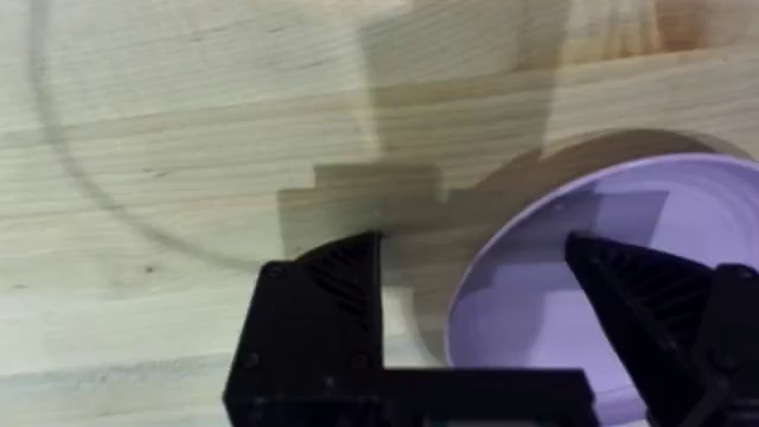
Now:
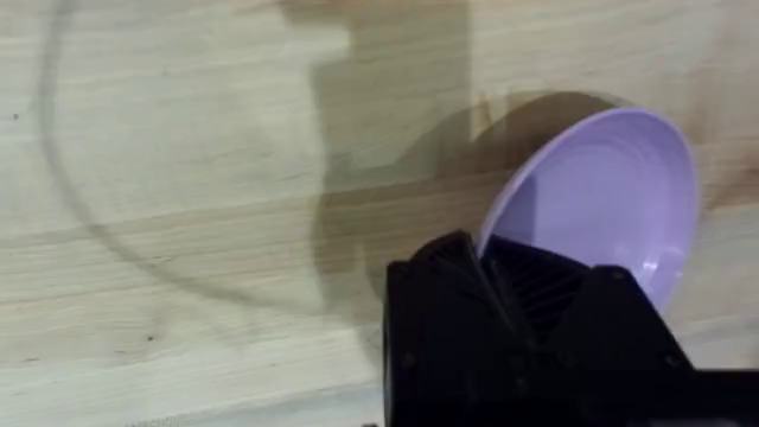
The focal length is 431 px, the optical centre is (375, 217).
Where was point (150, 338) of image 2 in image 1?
[148, 270]
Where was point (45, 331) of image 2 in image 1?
[29, 255]
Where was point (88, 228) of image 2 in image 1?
[54, 130]
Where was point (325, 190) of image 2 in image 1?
[356, 85]
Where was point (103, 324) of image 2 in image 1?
[93, 250]
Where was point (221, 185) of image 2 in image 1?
[218, 75]
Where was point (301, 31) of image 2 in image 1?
out of view
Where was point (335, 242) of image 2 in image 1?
[369, 159]
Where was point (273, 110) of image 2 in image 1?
out of view
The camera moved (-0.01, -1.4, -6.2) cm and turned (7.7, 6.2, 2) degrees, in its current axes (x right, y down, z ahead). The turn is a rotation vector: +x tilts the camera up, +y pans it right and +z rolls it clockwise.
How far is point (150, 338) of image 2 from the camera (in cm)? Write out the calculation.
Match in image 1: (148, 270)
Lens distortion: small
With the camera's turn undone = (148, 270) rotated by (-7.7, -6.2, -2) degrees = (80, 346)
Parallax in x = 80 - 150 = -70 px
Pixels from centre = 80 - 375 = -295 px
Depth = (focal length * move right - pixels from centre * move ahead) / parallax = (431 * (-0.01) - (-295) * (-6.2)) / (-70) = (-4.31 - 1829) / (-70) = -1833.31 / (-70) = 26.2 cm
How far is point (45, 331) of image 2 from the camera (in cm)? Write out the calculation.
Match in image 1: (29, 255)
Lens distortion: small
With the camera's turn undone = (29, 255) rotated by (-7.7, -6.2, -2) degrees = (-63, 336)
Parallax in x = -63 - 45 = -108 px
Pixels from centre = -63 - 375 = -438 px
Depth = (focal length * move right - pixels from centre * move ahead) / parallax = (431 * (-0.01) - (-438) * (-6.2)) / (-108) = (-4.31 - 2715.6) / (-108) = -2719.91 / (-108) = 25.2 cm
